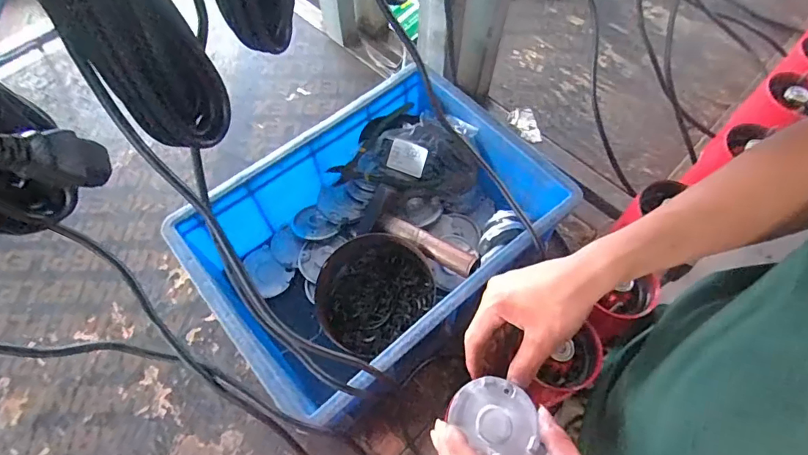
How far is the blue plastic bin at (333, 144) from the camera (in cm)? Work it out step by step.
Endpoints: (250, 370), (517, 135)
True size ~ 45.5 cm
Size in the image = sqrt((517 - 250)**2 + (370 - 135)**2) = 356 px
Focal length ~ 460 px
Distance from the camera = focal length * true size / size in the image = 460 * 45.5 / 356 = 58.8 cm
